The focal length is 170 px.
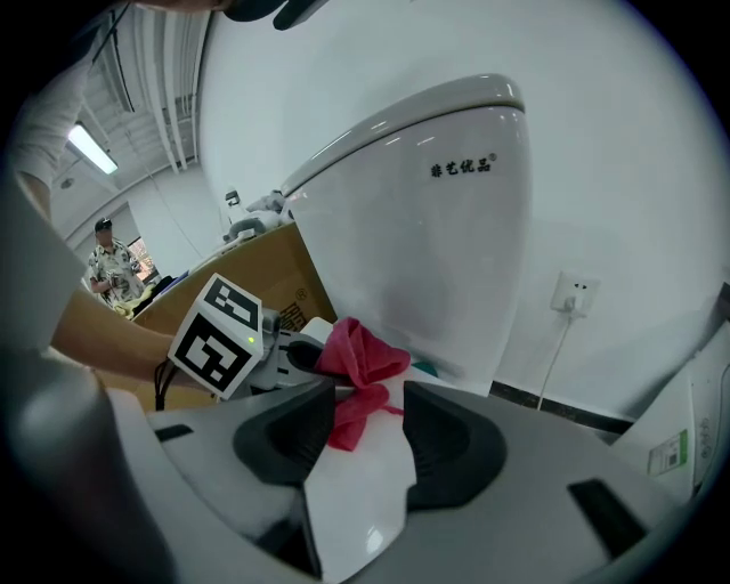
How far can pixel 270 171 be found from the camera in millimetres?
657

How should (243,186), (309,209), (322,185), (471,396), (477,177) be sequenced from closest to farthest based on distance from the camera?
1. (471,396)
2. (477,177)
3. (322,185)
4. (309,209)
5. (243,186)

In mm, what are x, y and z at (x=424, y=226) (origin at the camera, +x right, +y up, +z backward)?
(52, 63, -147)

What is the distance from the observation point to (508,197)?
9.2 centimetres

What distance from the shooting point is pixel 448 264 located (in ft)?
0.498

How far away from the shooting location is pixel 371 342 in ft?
0.672

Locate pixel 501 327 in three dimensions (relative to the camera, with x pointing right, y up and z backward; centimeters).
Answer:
(13.8, -3.3, -15.0)

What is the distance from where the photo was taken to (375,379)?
193mm

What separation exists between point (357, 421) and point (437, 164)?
270 millimetres

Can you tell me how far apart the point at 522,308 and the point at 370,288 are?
0.340m

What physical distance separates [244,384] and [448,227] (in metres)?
0.222

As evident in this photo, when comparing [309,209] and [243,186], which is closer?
[309,209]

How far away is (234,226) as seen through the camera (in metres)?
0.421

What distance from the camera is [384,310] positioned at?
265 millimetres

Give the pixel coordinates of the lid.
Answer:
(355, 503)

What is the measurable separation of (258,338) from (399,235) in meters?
0.162

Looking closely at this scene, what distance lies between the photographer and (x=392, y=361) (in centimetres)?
19.3

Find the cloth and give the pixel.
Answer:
(359, 359)

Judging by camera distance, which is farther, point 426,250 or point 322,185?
point 322,185
